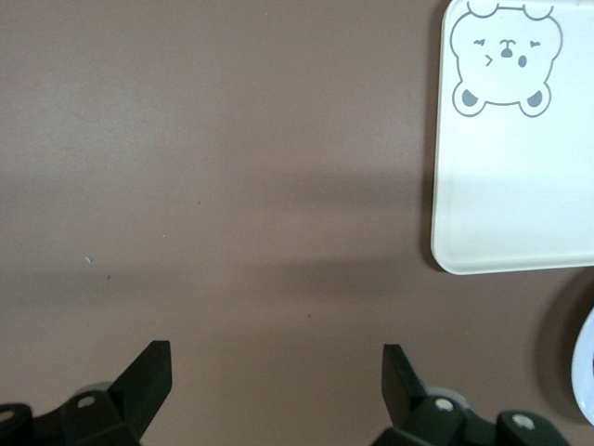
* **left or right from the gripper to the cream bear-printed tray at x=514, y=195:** right
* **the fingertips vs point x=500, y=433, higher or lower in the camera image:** higher
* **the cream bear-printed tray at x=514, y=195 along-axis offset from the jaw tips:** 0.208 m
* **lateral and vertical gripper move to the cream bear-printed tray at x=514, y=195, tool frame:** 0.229 m to the right and 0.076 m up
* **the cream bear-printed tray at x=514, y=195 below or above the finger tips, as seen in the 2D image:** above
